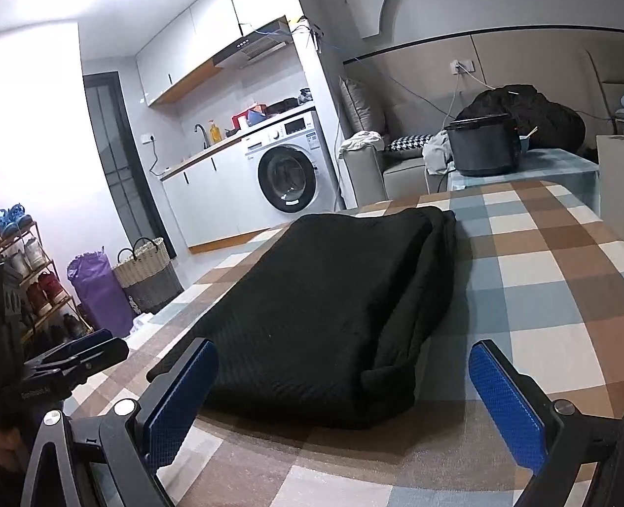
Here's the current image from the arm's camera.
What's the depth to the point at (429, 202)? Answer: 53.8 centimeters
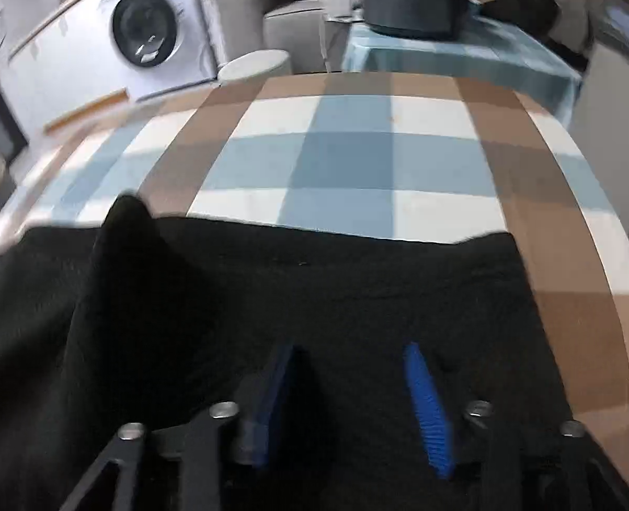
What's the depth to the point at (308, 316)? Answer: 13.6 centimeters
